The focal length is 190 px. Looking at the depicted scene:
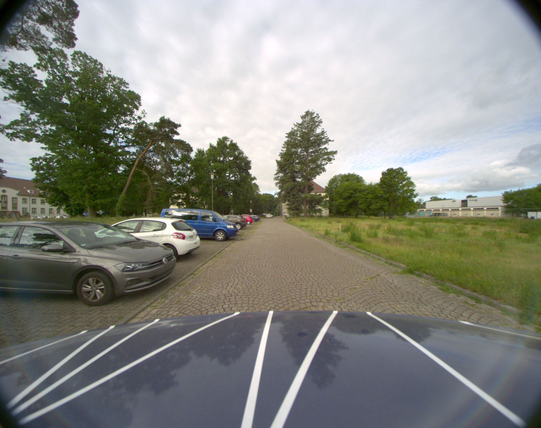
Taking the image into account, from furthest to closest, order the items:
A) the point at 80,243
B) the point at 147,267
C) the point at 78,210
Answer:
1. the point at 78,210
2. the point at 80,243
3. the point at 147,267

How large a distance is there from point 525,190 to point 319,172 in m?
96.8

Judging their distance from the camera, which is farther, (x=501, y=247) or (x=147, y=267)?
(x=501, y=247)

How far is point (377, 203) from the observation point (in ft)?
143

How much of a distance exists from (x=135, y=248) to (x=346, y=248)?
28.3ft

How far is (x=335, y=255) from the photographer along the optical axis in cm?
793

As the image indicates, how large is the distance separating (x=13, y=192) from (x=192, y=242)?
114m

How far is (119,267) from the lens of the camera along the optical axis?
3.43 meters

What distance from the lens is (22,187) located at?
76.0 meters

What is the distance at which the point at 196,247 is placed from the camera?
280 inches

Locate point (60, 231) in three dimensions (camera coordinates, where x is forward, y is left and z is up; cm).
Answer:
(397, 441, -31)

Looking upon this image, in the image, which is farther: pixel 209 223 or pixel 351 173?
pixel 351 173

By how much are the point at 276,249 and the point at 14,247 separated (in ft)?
24.8

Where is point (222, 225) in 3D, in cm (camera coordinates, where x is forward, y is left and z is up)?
(1144, 296, -58)

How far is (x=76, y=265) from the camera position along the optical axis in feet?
10.9

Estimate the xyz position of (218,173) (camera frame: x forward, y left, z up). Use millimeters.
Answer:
(73548, 20512, 16496)

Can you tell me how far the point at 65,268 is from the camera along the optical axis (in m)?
3.24

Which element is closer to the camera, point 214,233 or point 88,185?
point 214,233

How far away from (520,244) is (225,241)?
1536cm

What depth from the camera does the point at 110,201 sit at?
108ft

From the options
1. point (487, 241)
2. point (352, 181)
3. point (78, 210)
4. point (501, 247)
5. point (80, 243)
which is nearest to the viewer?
point (80, 243)

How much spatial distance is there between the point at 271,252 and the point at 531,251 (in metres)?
10.4

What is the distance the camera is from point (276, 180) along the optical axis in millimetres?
51922
